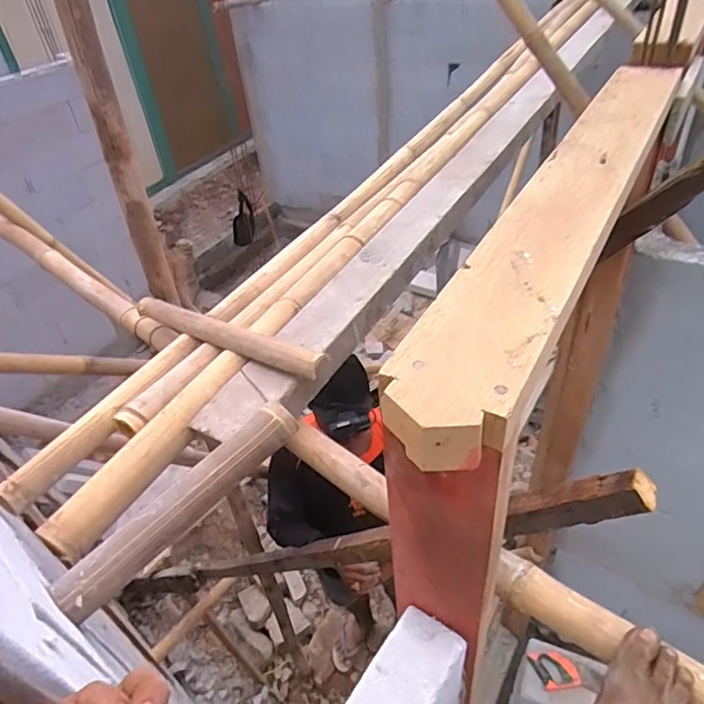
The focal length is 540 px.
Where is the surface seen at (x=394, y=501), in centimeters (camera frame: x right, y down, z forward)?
(4.1, 14.5, 52.6)

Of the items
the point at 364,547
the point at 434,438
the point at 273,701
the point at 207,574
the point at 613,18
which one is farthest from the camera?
the point at 273,701

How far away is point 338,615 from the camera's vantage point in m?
2.385

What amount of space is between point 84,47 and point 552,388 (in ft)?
3.996

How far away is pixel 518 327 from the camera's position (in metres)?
0.439

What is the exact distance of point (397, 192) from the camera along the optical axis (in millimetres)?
1321

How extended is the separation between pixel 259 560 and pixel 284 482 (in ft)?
1.653

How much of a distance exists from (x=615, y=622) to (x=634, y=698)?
7.4cm

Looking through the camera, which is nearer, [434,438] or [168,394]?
[434,438]

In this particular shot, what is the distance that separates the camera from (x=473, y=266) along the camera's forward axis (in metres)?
0.511

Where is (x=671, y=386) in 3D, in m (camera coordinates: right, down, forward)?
(0.742, 0.081, 1.252)

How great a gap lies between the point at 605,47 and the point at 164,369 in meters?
2.049

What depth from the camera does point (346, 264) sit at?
3.660 ft

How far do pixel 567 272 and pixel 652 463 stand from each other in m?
1.140

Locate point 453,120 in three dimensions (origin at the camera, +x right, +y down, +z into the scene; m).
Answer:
(0.315, -0.718, 1.674)

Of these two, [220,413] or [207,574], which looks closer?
[220,413]

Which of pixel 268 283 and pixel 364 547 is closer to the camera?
pixel 364 547

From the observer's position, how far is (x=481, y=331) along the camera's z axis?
442 mm

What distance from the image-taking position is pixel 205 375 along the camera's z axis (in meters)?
0.927

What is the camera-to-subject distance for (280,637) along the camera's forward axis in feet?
7.704

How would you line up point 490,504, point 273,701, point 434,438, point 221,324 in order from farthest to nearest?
point 273,701 → point 221,324 → point 490,504 → point 434,438

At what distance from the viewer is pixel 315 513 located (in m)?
1.577

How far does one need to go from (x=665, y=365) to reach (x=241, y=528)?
1235 millimetres
